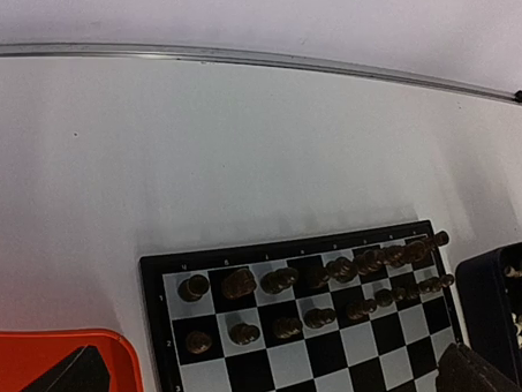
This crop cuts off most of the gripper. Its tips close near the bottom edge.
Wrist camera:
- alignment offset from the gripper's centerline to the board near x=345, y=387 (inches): 2.3 right, 7.0 down
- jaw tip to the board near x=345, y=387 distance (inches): 8.6
